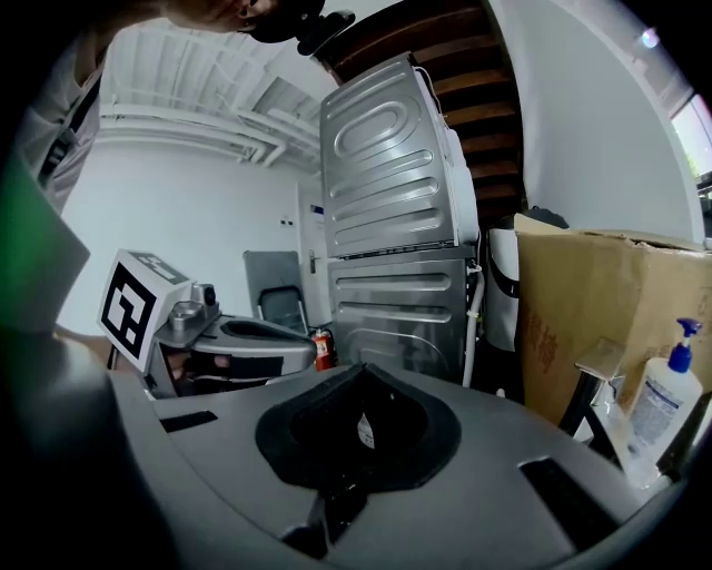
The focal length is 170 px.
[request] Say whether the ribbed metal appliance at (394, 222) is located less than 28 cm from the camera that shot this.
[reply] Nope
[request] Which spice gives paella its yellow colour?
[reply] Saffron
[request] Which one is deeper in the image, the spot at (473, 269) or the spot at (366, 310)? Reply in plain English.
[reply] That's the spot at (366, 310).
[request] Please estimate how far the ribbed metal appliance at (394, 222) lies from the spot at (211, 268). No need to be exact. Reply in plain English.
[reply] Close to 174 cm.
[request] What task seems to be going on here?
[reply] Someone seems to be using or demonstrating a pair of hand-held grippers, though the exact task isn't clear.
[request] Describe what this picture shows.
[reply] A fisheye view over a grey surface with a black-rimmed opening shows two stacked metal-backed appliances, a cardboard box, a pump bottle and a person holding a device with a black-and-white marker.
